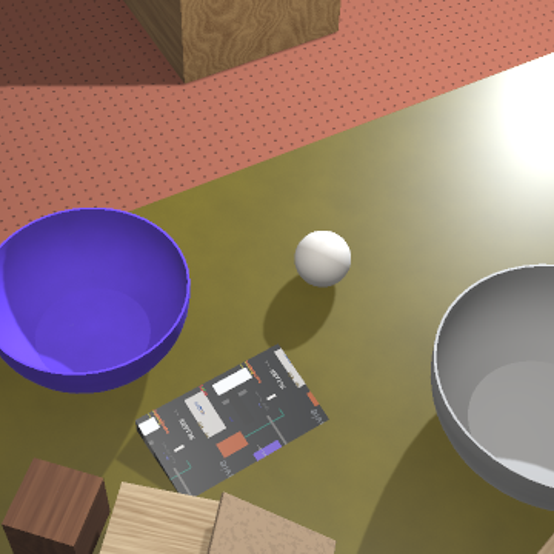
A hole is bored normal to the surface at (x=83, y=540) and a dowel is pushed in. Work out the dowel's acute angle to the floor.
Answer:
1 deg
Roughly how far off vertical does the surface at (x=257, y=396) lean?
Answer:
78 deg
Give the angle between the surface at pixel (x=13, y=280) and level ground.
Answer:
64 deg
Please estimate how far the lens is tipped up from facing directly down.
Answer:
38 deg
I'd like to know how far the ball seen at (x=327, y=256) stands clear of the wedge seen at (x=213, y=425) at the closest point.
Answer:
6 centimetres
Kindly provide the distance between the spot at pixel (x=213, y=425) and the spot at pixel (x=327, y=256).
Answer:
14 centimetres
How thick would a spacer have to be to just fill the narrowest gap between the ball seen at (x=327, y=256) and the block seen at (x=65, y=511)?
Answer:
21 centimetres
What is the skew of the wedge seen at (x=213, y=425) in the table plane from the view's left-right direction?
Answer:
34 deg
